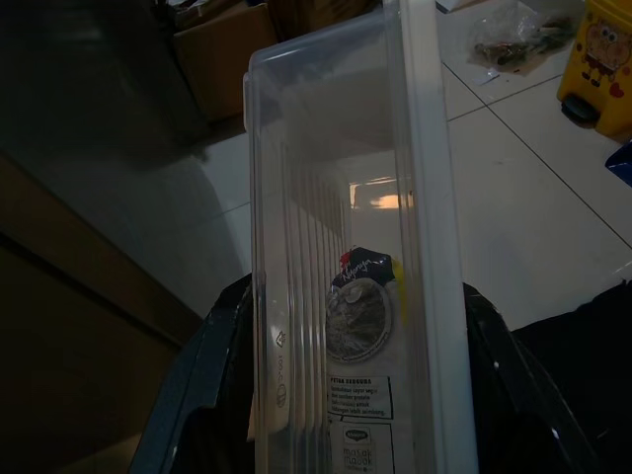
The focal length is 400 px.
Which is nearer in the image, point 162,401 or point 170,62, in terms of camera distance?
point 162,401

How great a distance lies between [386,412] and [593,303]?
797 mm

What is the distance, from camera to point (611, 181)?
84.8 centimetres

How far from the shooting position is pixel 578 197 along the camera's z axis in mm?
848

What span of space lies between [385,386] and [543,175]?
3.090ft

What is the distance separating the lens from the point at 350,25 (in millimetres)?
114

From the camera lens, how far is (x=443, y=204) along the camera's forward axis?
0.238 ft

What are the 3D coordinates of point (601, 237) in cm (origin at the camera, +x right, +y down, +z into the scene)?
(59.0, -0.3, 80.2)

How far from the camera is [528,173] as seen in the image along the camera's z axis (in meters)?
0.892

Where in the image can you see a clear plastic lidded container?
(340, 248)

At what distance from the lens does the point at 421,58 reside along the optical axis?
0.079 meters

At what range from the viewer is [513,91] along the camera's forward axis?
100.6 centimetres

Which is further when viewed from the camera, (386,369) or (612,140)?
(612,140)

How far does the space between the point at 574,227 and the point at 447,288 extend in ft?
3.000

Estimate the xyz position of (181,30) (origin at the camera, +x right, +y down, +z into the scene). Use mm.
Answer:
(-323, -503, 939)

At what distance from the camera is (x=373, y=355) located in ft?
0.352

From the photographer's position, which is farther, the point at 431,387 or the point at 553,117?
the point at 553,117

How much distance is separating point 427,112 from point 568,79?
1063mm
